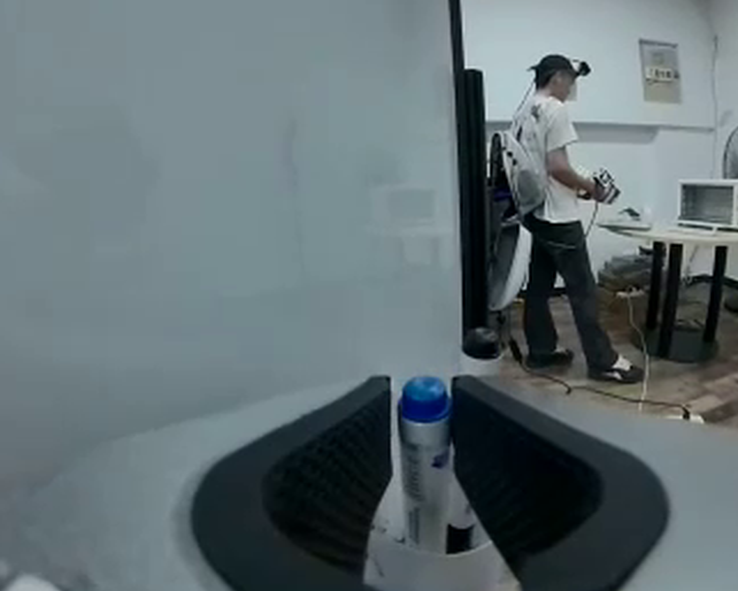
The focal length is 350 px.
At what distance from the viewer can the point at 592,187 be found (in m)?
1.330

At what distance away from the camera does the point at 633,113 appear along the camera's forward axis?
2.118 m

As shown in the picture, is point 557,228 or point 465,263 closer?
point 465,263

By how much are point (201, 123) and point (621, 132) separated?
325.0 centimetres

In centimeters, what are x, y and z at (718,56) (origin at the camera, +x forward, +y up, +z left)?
(171.2, 203.6, -321.7)

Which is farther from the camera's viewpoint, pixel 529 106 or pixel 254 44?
pixel 529 106

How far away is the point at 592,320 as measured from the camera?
1497 millimetres

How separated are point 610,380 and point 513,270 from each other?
75.3 centimetres

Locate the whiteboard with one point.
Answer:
[56, 90]

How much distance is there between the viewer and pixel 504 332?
218.7 cm

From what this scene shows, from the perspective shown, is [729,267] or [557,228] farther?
[729,267]

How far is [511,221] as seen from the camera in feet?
5.268

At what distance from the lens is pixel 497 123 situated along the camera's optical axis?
2.302 meters

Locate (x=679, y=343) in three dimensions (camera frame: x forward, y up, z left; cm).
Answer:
(165.7, -39.8, -184.0)

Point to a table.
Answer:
(709, 247)

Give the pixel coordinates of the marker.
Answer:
(421,486)

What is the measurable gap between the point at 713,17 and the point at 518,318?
3.473m

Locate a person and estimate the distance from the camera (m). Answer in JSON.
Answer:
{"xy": [557, 224], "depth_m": 1.416}

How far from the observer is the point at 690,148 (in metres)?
2.141

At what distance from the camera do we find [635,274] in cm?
209.2

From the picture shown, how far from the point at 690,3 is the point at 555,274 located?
319.9cm
